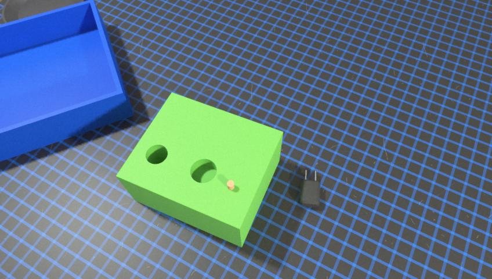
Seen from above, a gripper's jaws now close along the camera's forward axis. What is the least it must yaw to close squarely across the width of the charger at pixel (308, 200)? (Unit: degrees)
Approx. 84 degrees
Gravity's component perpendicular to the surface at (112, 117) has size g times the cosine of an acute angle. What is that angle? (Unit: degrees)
Approx. 90 degrees
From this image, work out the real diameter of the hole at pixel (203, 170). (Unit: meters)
Approx. 0.030 m
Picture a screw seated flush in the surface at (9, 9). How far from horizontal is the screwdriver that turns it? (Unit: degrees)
Approx. 60 degrees
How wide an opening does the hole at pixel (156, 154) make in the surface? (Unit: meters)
Approx. 0.026 m
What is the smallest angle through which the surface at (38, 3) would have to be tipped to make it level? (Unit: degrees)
Approx. 0 degrees
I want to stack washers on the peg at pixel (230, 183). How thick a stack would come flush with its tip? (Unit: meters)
Approx. 0.009 m
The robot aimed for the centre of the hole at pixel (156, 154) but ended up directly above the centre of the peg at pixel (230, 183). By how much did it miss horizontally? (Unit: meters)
Approx. 0.097 m
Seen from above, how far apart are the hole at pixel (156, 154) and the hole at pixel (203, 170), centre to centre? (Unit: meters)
Approx. 0.060 m
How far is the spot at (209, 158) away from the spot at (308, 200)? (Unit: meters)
Approx. 0.138 m
